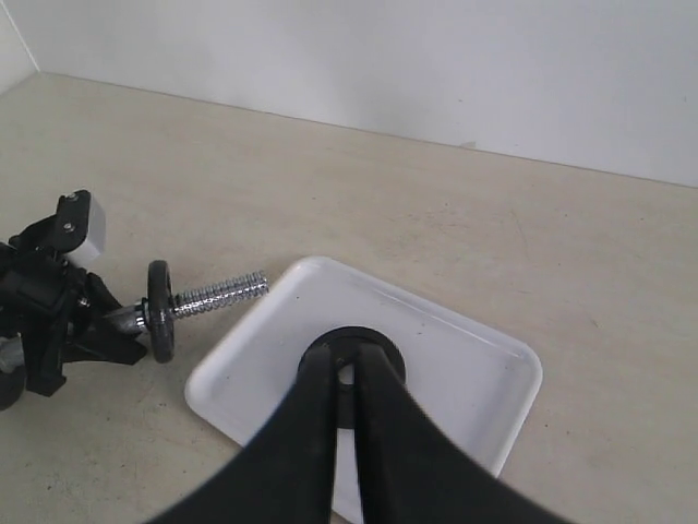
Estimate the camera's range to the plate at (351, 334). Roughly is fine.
Around 485 millimetres.
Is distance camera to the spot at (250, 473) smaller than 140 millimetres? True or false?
True.
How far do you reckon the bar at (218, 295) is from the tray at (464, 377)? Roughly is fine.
Around 230 millimetres.
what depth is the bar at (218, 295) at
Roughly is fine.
Around 494 millimetres.
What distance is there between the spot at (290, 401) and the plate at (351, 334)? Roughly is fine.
Around 398 millimetres.
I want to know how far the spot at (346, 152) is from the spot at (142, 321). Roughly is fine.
Around 375 millimetres.
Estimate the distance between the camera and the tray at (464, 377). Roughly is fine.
Around 456 millimetres.
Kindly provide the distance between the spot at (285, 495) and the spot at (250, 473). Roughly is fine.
Around 8 millimetres.
